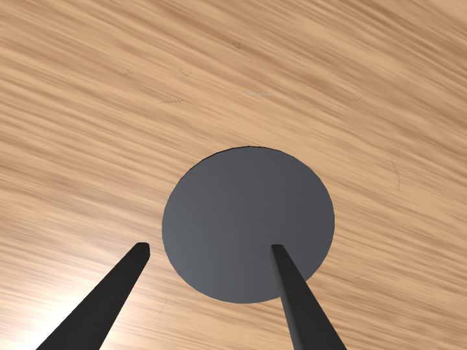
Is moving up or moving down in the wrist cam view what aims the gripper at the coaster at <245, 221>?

up

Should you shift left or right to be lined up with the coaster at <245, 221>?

right

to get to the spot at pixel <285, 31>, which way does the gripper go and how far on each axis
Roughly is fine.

right: 4 cm / up: 11 cm / forward: 1 cm

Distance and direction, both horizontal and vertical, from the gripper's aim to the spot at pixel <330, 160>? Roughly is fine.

right: 6 cm / up: 5 cm

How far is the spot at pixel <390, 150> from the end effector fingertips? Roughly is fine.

11 cm

